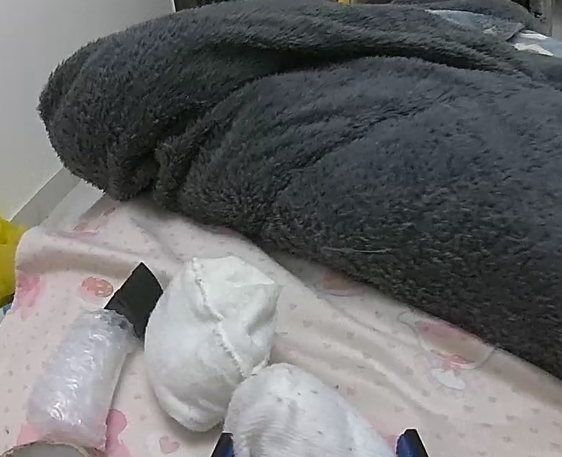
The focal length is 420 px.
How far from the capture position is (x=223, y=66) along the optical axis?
25.6 cm

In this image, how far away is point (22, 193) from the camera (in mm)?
1219

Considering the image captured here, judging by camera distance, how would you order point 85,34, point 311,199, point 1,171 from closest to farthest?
point 311,199 < point 1,171 < point 85,34

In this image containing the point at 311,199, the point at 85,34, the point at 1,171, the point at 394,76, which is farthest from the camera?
the point at 85,34

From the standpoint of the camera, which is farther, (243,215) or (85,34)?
(85,34)

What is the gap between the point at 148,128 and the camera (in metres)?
0.264

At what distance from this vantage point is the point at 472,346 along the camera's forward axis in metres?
0.178

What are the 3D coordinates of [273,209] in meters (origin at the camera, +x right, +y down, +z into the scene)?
(-0.004, -0.011, 0.237)

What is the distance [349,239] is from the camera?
20.4cm

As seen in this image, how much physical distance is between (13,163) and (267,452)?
1.423 m

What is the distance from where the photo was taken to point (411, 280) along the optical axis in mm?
192

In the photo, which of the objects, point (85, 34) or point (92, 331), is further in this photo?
point (85, 34)

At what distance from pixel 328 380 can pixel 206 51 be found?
20.7cm

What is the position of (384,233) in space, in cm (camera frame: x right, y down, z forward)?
(4.8, 0.2, 19.3)

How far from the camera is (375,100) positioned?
9.30 inches

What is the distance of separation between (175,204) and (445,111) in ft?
0.612

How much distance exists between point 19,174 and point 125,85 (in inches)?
48.00

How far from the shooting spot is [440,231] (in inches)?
6.95

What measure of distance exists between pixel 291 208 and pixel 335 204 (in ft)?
0.088

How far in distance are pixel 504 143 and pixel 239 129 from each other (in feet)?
0.486

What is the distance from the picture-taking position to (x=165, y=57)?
24.8 centimetres

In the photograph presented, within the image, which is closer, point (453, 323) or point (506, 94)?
point (453, 323)

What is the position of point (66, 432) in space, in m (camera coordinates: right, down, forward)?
(-0.091, 0.077, 0.142)
